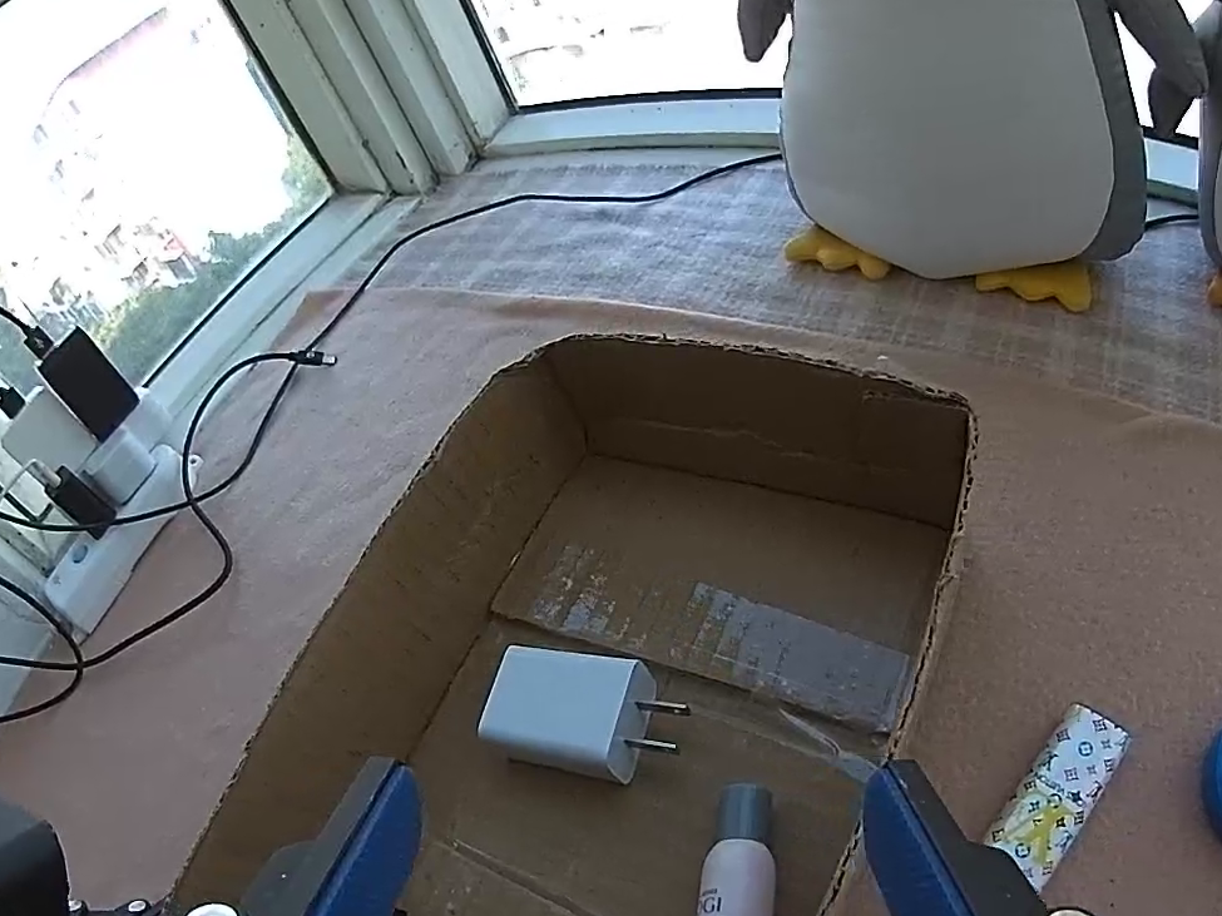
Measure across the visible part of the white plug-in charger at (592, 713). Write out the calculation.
True size ~ 5.2 cm
Opposite edges: (489, 689), (649, 727)
Size in the image = sqrt((649 - 489)**2 + (727 - 689)**2) = 164 px
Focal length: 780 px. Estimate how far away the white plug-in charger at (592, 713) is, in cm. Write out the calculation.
Depth = focal length * true size / size in the image = 780 * 5.2 / 164 = 24.7 cm
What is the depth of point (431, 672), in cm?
26.8
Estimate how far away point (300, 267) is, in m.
0.514
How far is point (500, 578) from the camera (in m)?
0.290
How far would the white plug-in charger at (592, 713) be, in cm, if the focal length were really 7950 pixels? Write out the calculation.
Depth = focal length * true size / size in the image = 7950 * 5.2 / 164 = 252.1 cm
